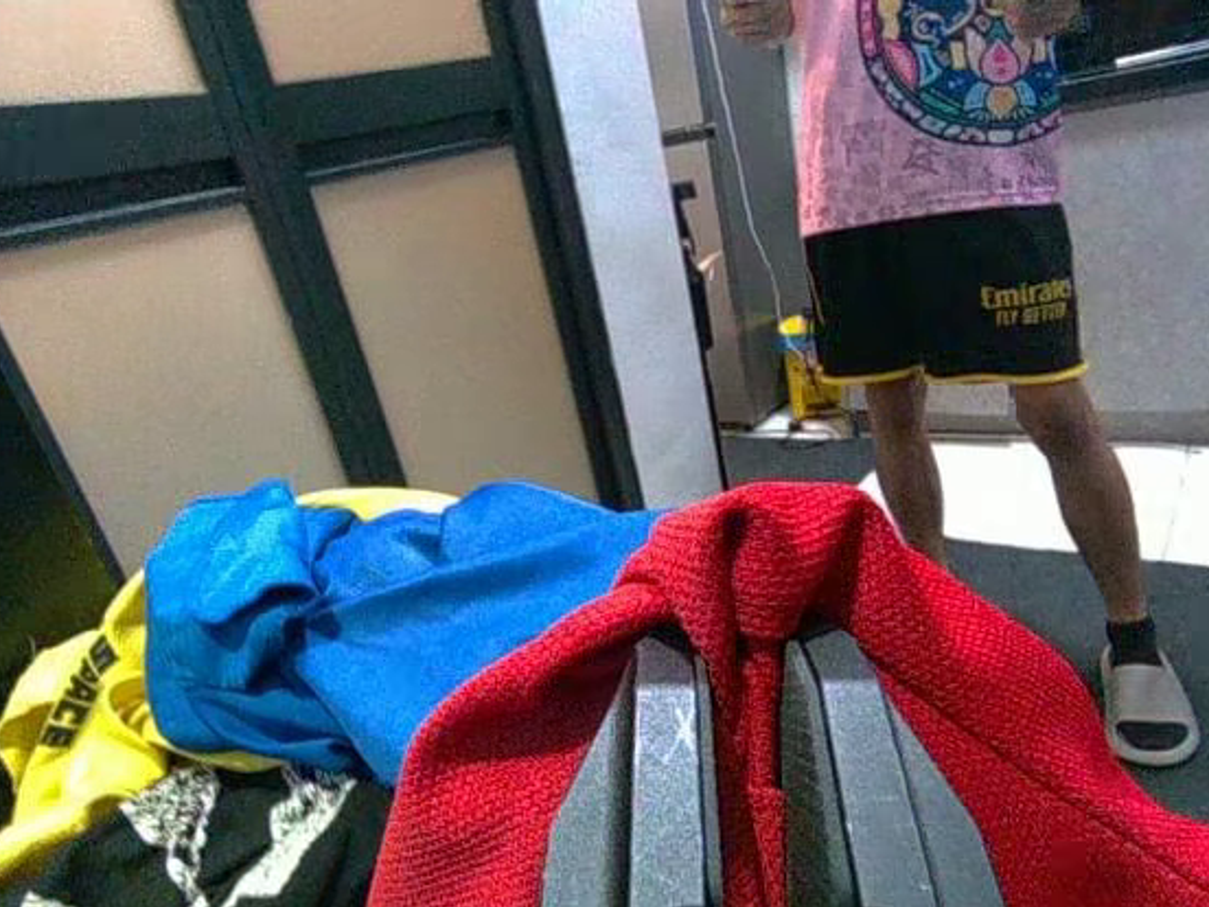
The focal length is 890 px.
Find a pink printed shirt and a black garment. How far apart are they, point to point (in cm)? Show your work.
Pink printed shirt: at (929, 110), depth: about 104.2 cm
Black garment: at (209, 903), depth: about 30.5 cm
Difference in the image plane: about 79.1 cm
Depth difference = 104.2 - 30.5 = 73.7 cm
Distance = sqrt(difference in the image plane^2 + depth difference^2) = sqrt(79.1^2 + 73.7^2) = 108.1 cm
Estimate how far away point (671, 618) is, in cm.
10.2
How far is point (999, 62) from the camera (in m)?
1.008
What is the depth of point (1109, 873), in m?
0.105
